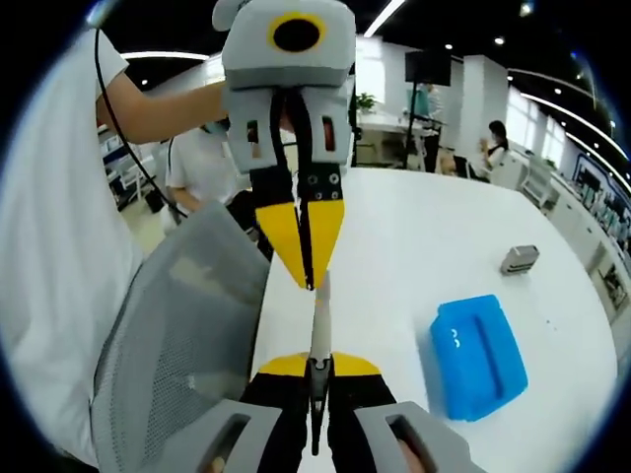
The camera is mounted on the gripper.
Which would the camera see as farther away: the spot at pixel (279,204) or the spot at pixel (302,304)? the spot at pixel (302,304)
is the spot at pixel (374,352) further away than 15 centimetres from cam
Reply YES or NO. YES
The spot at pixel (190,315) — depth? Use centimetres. ~23.1 centimetres
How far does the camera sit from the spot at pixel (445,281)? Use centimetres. ~33.0 centimetres
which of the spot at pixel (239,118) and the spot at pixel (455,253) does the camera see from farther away the spot at pixel (455,253)
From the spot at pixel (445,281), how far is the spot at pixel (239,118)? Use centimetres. ~38.7 centimetres
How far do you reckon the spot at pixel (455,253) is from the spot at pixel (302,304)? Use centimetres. ~33.7 centimetres
